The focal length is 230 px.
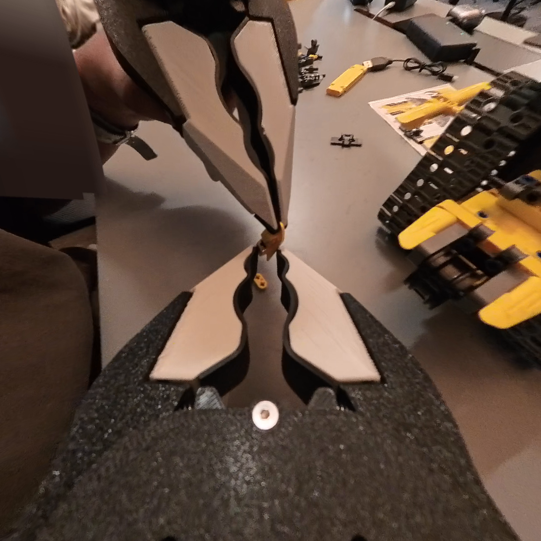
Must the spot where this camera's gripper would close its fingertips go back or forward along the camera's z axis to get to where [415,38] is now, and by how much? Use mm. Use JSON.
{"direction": "forward", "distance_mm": 251}

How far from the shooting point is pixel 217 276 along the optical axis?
0.105m

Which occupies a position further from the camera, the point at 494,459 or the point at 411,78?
the point at 411,78

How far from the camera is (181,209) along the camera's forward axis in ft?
0.804

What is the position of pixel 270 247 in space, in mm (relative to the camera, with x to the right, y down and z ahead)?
(0, -14, 136)

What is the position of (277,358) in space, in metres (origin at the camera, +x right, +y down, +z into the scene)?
(0.005, 0.064, 0.167)

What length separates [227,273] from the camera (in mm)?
107

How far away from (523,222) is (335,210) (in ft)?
0.442

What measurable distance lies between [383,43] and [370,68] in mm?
120

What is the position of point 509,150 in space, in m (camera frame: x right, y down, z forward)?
(0.132, -0.066, 0.125)

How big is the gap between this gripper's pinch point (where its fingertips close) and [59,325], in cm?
15.5

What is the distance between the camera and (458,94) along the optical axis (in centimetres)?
16.3

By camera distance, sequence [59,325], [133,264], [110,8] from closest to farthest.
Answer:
[110,8] → [59,325] → [133,264]

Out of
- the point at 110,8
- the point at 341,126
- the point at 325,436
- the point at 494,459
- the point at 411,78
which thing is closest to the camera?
the point at 325,436

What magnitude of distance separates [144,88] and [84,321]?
164 millimetres

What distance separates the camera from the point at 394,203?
0.599 ft

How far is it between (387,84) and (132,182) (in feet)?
1.294

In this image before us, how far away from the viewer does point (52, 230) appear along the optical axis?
33.5 cm

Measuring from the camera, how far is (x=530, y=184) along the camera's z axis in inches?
4.50

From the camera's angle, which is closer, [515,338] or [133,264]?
[515,338]

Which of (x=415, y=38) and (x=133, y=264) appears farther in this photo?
(x=415, y=38)

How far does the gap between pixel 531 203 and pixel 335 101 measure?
0.305 m

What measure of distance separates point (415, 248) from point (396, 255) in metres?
0.083

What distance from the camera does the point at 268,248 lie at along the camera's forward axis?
0.137 metres

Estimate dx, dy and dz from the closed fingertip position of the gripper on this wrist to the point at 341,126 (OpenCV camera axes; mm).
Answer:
(95, -178, 150)

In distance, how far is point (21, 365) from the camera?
12.9cm

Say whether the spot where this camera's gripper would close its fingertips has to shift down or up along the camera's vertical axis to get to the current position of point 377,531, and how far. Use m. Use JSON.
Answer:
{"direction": "down", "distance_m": 0.057}
